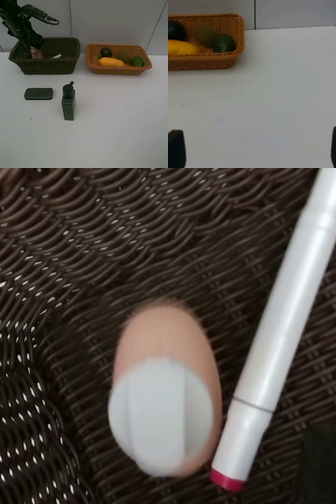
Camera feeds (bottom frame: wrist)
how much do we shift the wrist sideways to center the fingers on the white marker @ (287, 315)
About 6.6 cm to the right, I think.
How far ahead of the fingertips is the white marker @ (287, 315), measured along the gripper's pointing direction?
9.8 cm ahead.
